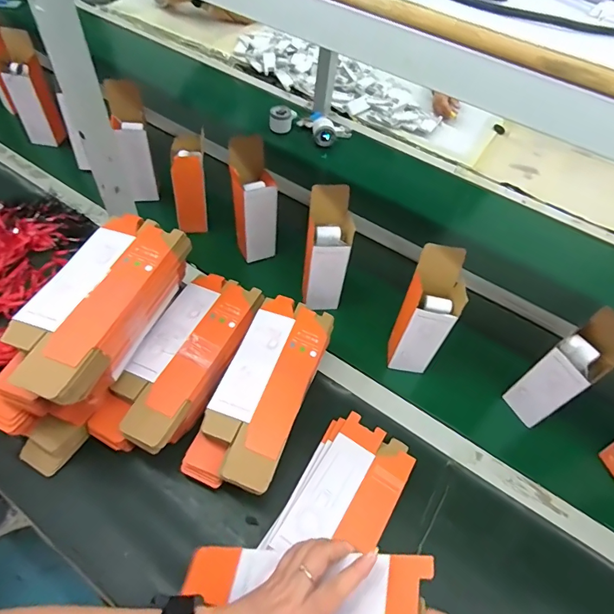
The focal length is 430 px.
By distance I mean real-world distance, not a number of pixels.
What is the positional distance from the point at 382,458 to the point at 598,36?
0.552 meters

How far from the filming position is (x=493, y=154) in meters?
1.208

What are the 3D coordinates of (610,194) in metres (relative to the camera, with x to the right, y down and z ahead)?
(0.852, -0.317, 1.153)

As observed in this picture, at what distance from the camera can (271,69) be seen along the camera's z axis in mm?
1358

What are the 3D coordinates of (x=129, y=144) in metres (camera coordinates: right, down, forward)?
(-0.350, -0.322, 0.832)

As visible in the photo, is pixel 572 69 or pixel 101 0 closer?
pixel 572 69

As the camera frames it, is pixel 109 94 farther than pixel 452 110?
No

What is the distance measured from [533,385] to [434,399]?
0.193 meters

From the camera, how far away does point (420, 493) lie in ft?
2.112

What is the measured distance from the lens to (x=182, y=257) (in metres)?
0.661

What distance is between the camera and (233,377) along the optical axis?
613 millimetres

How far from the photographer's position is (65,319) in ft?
1.747

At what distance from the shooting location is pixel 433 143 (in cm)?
121.9

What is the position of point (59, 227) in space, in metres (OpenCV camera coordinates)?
(-0.494, -0.160, 0.858)

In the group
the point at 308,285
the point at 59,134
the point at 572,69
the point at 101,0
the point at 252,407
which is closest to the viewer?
the point at 572,69

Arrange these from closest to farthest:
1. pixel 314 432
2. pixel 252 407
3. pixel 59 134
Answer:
pixel 252 407 → pixel 314 432 → pixel 59 134

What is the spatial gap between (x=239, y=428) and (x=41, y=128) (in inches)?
36.73

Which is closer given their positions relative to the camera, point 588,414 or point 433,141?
point 588,414

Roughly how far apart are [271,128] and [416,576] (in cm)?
111.0

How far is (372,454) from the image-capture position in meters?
0.633

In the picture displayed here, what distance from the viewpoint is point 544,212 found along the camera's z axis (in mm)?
1060

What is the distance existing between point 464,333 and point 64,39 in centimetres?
79.6

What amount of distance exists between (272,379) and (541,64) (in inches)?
18.81
